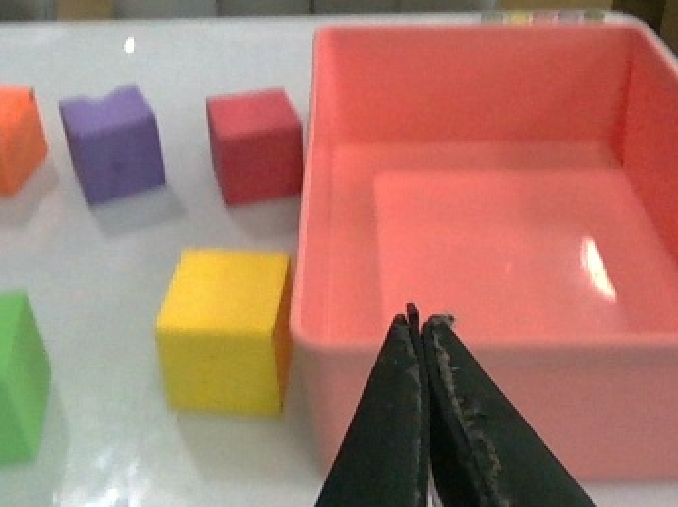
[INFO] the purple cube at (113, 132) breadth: 0.061 meters.
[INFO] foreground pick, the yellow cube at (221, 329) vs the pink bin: The yellow cube.
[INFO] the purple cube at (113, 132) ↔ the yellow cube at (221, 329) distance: 0.221 meters.
